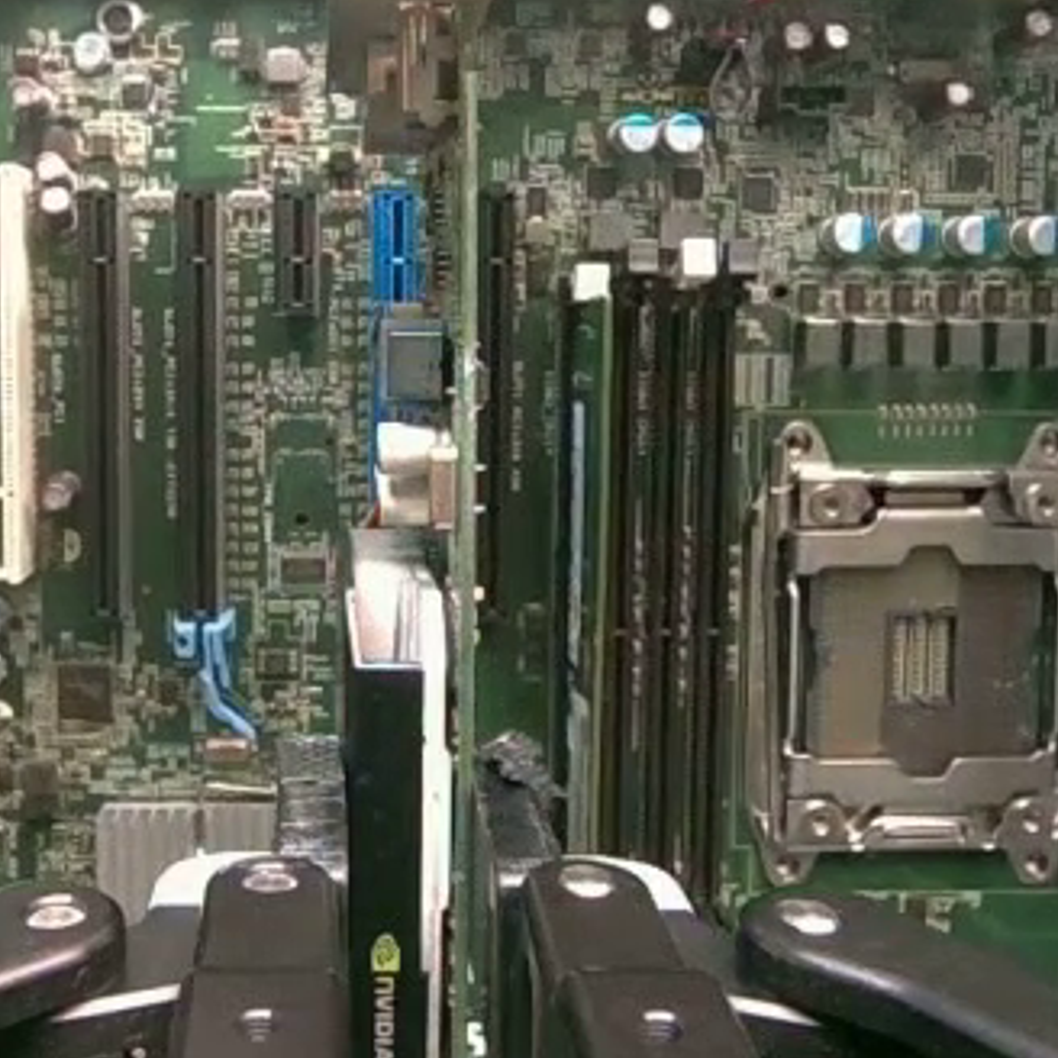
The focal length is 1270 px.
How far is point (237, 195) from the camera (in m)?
0.270
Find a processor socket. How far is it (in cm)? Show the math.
Pixel: (917, 669)
Opposite edges: (919, 472), (919, 849)
Size in the image = 849 - 472 = 377 px
Actual size ≈ 8.3 cm
Depth = focal length * actual size / size in the image = 1270 * 8.3 / 377 = 28.0 cm
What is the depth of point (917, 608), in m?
0.274
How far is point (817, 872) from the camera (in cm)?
28.0
